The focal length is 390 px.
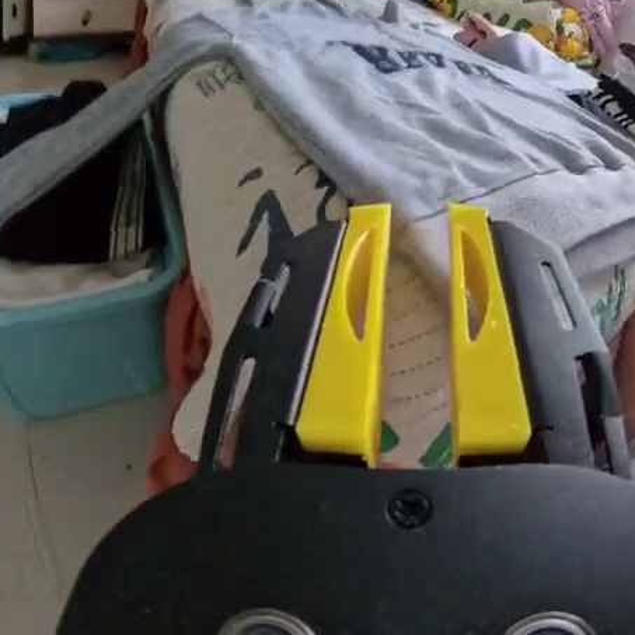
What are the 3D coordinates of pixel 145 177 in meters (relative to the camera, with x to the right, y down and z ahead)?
(-0.349, -0.248, 0.717)

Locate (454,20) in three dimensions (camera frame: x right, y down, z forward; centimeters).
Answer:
(73.7, -169.9, 172.0)

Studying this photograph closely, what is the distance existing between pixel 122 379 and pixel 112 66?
5.743ft

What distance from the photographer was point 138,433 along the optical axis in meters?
0.747

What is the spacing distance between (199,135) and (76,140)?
0.312m

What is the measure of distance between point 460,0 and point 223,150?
231.1 centimetres

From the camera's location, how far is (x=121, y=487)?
26.93 inches

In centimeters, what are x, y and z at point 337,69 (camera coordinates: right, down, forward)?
(1.3, -31.7, 44.3)

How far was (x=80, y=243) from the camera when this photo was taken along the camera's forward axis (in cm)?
60.7

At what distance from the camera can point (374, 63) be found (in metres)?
0.501

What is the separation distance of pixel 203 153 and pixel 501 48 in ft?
3.441

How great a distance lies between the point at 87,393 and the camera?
0.697 m

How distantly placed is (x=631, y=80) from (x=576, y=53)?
1.339 meters

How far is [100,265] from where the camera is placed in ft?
2.014

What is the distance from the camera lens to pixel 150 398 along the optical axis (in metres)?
0.790

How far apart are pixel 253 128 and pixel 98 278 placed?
1.303ft

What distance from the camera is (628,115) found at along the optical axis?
676mm

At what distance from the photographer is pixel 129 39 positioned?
167.2 centimetres
